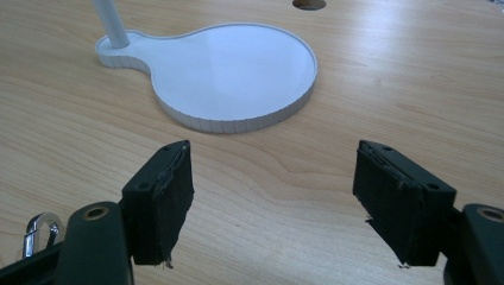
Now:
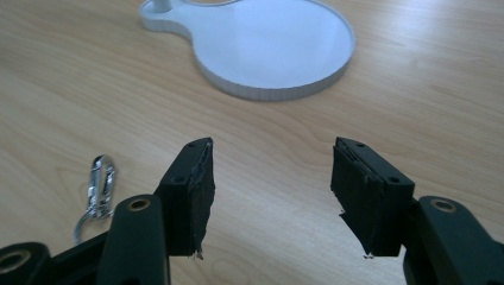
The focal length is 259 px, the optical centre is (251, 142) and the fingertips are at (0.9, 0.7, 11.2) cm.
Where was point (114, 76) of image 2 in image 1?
[66, 119]
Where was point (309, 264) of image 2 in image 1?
out of view
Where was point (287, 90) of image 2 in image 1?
[251, 120]
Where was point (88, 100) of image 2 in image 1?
[35, 147]
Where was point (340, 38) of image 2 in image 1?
[303, 63]
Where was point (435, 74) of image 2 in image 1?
[399, 91]
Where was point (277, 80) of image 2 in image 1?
[241, 110]
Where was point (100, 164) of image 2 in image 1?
[37, 225]
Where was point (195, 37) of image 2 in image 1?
[153, 71]
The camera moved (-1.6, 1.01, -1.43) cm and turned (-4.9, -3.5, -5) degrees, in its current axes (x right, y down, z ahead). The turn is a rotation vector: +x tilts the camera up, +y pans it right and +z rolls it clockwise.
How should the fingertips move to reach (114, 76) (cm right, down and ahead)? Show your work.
Same point in image 1: (66, 119)
Lens distortion: small
With the camera's turn undone = (66, 119) rotated by (4.9, 3.5, 5) degrees = (90, 83)
Parallax in x = 90 − 114 = -24 px
Pixels from centre = 90 − 251 = -161 px
Depth = (focal length × move right − pixels from centre × move ahead) ÷ parallax = (259 × (-1.6) − (-161) × (-1.43)) ÷ (-24) = (-414.4 − 230.23) ÷ (-24) = -644.63 ÷ (-24) = 26.9 cm
Right of the camera = (x − centre x) × depth ÷ focal length = (114 − 251) × 26.9 ÷ 259 = -14.2 cm
Down from the camera = (y − centre y) × depth ÷ focal length = (76 − 142) × 26.9 ÷ 259 = -6.9 cm
Offset = (right, down, depth) − fingertips = (-14.2, -6.9, 26.9) − (0.9, 0.7, 11.2) = (-15.1, -7.6, 15.7) cm
Between the fingers? no
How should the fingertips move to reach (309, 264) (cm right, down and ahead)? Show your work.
Same point in image 1: out of view, so can't triangulate
Depth ≈ 16.1 cm
Right of the camera = (x − centre x) × depth ÷ focal length = (309 − 251) × 16.1 ÷ 259 = 3.6 cm
Down from the camera = (y − centre y) × depth ÷ focal length = (264 − 142) × 16.1 ÷ 259 = 7.6 cm
Offset = (right, down, depth) − fingertips = (3.6, 7.6, 16.1) − (0.9, 0.7, 11.2) = (2.7, 6.9, 4.9) cm
Between the fingers? no
